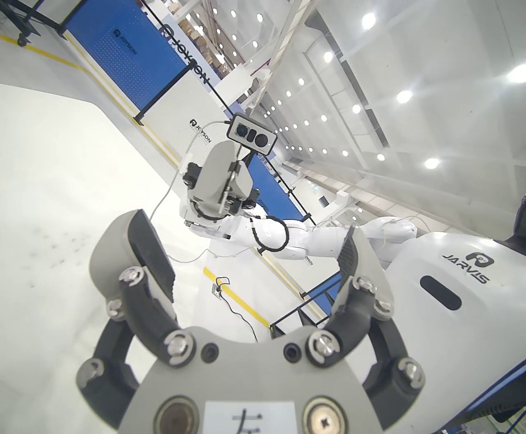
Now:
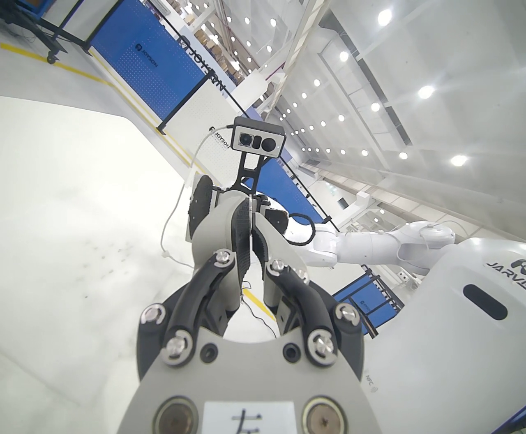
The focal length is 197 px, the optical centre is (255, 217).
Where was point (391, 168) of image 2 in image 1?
[369, 168]
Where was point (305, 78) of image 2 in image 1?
[289, 76]
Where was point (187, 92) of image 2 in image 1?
[168, 82]
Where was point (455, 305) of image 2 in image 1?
[412, 296]
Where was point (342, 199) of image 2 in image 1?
[322, 198]
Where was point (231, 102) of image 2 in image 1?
[214, 96]
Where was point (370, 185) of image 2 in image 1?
[349, 184]
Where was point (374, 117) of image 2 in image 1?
[354, 119]
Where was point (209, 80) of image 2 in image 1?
[192, 72]
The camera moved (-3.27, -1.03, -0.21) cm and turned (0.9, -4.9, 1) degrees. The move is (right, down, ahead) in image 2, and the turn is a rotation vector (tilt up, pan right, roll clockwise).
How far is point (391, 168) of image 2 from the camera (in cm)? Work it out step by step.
Same point in image 1: (369, 168)
Lens distortion: small
Without the rotation = (369, 168) rotated by (-0.9, 4.9, -1) degrees = (391, 166)
Parallax in y = 166 − 168 = -2 px, too small to triangulate
Estimated depth ≈ 515.5 cm
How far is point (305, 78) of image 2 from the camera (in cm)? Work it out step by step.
Same point in image 1: (289, 76)
Lens distortion: small
Without the rotation = (289, 76) rotated by (-0.9, 4.9, -1) degrees = (304, 77)
Parallax in x = 304 − 305 = -1 px, too small to triangulate
Estimated depth ≈ 518.2 cm
